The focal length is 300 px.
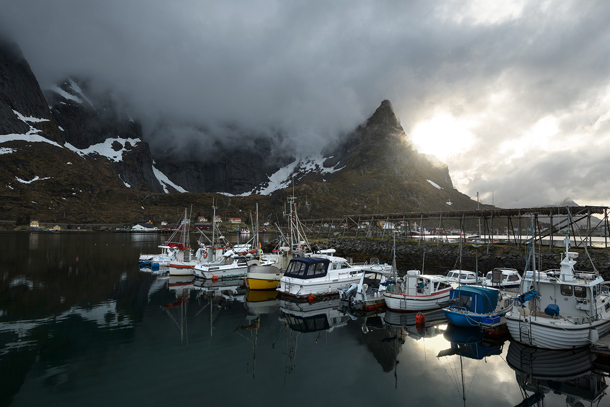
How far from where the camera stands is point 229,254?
45405mm

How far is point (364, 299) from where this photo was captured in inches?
1000

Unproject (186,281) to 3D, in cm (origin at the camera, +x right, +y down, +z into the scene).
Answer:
(-1558, 1028, 3835)

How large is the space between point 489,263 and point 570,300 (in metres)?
33.3

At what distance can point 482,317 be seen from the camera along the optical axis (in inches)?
751

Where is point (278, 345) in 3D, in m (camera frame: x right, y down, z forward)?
(-1.60, 8.43, 17.46)

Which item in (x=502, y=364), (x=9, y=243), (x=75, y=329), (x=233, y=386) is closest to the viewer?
(x=233, y=386)

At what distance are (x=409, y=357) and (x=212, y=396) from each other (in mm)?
10483

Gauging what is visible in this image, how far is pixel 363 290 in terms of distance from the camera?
26679 millimetres

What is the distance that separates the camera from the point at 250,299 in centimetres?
2902

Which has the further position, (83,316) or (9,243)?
(9,243)

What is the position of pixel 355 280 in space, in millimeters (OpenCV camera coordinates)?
(5063, 7973, 30756)

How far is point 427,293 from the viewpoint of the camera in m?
24.4

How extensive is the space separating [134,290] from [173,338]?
1653 centimetres

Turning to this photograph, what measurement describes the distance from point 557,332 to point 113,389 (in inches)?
815

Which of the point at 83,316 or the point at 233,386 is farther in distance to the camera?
the point at 83,316

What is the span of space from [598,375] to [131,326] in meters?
25.7

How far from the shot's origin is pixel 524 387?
42.9ft

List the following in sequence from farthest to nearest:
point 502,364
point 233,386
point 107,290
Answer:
point 107,290
point 502,364
point 233,386

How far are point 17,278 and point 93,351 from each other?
27563mm

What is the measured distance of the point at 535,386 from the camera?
43.0 feet

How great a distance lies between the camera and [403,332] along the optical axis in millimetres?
20438

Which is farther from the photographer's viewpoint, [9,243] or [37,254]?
[9,243]
